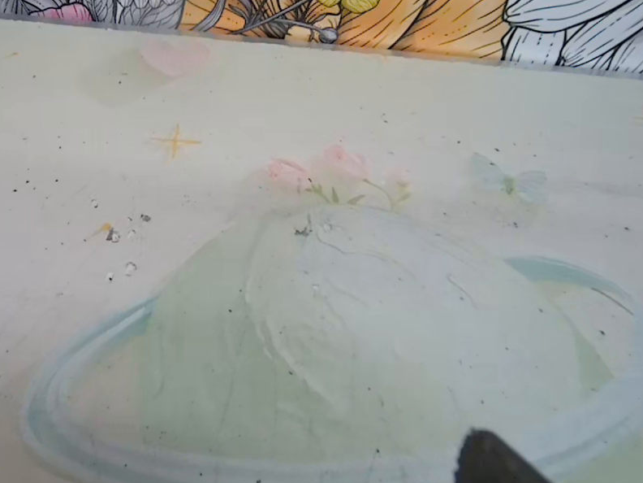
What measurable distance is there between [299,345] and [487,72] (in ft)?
0.915

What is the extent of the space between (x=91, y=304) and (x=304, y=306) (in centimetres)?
9.5

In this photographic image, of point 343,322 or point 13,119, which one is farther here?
point 13,119

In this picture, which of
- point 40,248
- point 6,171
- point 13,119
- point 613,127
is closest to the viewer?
point 40,248

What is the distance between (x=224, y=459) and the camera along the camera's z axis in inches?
8.18

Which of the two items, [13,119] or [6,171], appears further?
[13,119]

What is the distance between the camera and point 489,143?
0.371 metres

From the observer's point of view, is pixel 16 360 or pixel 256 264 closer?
pixel 16 360

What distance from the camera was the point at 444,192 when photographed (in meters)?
0.332

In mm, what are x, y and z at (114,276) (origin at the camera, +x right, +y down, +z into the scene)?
(-96, 16, 245)

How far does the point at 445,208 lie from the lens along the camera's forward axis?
32.2cm

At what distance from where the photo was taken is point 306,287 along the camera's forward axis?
0.267 m

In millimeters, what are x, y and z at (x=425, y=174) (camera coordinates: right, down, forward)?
(57, -38, 339)

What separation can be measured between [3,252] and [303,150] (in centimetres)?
17.7

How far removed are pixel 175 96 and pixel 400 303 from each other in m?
0.187

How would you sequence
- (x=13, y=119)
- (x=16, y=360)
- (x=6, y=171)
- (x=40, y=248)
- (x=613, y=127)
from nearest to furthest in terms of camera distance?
(x=16, y=360) → (x=40, y=248) → (x=6, y=171) → (x=13, y=119) → (x=613, y=127)

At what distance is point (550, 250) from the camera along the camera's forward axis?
318 millimetres

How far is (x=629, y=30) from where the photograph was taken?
48.0 cm

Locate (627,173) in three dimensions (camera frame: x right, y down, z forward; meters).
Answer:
(0.176, -0.042, 0.375)

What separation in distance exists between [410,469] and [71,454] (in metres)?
0.122

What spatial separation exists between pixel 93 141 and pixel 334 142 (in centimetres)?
14.7

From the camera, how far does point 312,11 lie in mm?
441

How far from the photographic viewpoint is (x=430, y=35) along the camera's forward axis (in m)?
0.465
